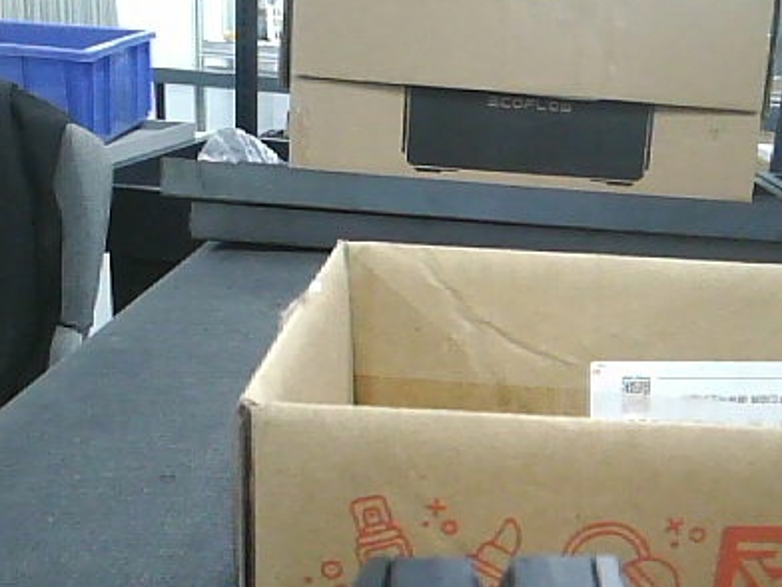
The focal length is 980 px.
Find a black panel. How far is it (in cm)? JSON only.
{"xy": [527, 136], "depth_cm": 97.3}
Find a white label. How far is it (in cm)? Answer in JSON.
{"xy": [729, 396], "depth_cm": 35.7}
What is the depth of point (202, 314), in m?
0.79
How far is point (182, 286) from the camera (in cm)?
85.5
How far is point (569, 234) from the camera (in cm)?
95.8
